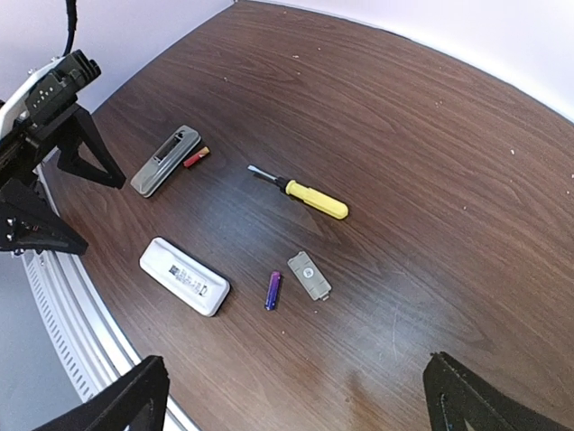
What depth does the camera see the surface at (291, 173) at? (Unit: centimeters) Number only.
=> 40.9
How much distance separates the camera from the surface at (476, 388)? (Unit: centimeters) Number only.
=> 6.3
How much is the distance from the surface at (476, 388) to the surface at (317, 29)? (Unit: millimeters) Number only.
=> 672
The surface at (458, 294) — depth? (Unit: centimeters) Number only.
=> 29.6
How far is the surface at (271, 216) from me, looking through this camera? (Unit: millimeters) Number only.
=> 385
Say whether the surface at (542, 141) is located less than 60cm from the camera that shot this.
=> yep
